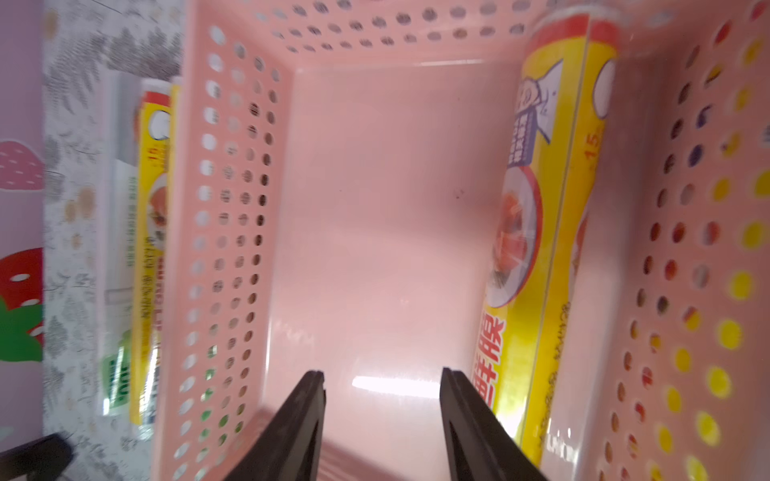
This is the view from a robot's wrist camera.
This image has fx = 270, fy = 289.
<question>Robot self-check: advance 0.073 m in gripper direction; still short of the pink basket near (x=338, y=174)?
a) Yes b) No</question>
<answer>a)</answer>
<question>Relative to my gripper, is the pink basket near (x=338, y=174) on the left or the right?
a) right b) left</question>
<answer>b)</answer>
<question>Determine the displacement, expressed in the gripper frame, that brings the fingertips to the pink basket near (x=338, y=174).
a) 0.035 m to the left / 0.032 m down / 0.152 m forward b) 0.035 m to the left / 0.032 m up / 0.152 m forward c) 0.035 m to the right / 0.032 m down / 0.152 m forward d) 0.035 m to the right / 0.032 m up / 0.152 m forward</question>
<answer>b)</answer>
